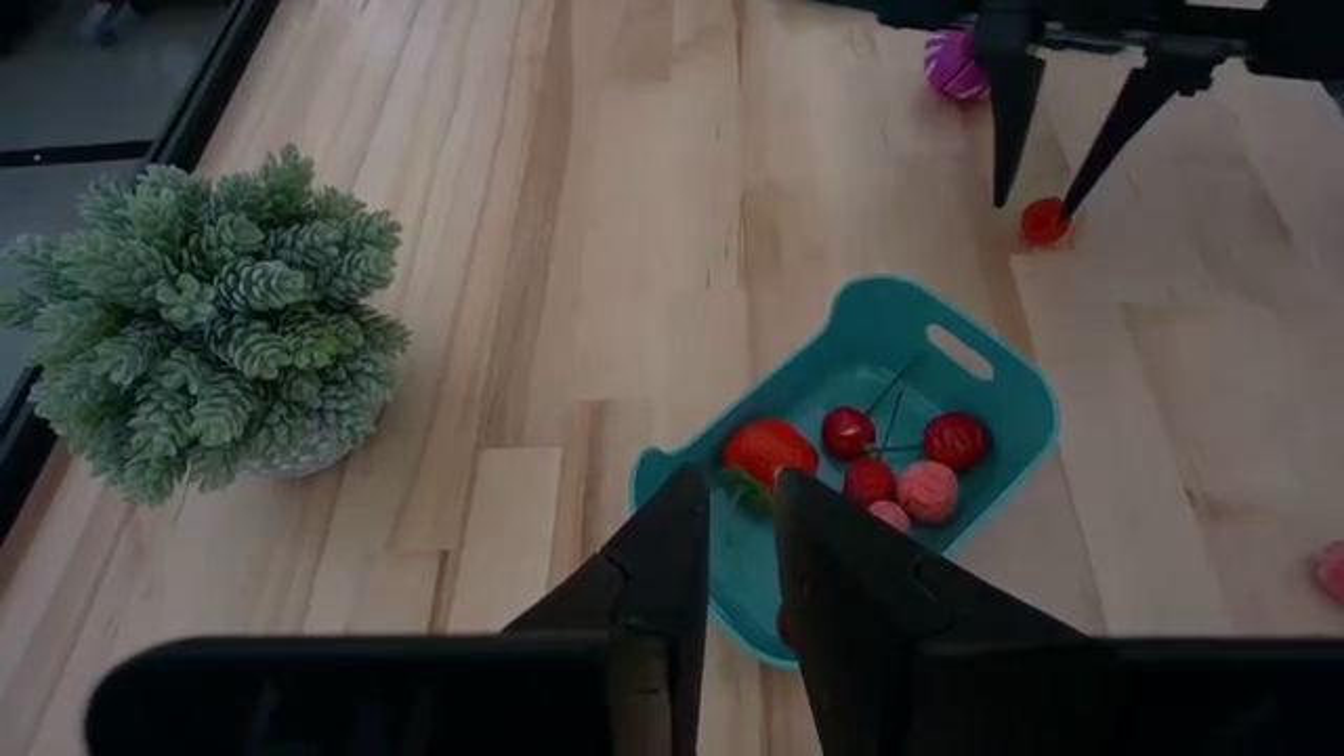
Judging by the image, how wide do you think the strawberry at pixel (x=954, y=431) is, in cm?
2.6 centimeters.
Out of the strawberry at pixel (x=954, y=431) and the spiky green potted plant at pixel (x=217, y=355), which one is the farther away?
The strawberry.
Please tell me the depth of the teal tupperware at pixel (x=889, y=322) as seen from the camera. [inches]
12.2 inches.
